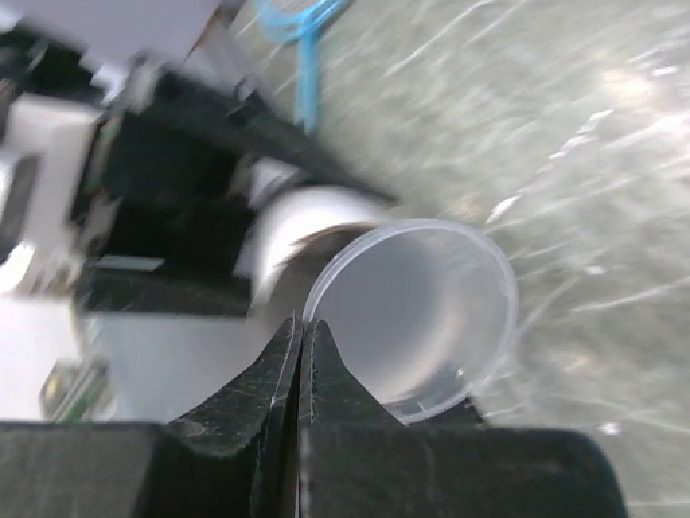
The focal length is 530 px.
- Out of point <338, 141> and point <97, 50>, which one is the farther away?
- Point <97, 50>, by depth.
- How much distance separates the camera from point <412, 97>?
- It's roughly 20.0 inches from the lens.
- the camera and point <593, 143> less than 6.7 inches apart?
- Nope
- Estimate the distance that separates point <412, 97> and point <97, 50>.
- I'd say 19.1 inches.
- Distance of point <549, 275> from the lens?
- Approximately 15.6 inches.
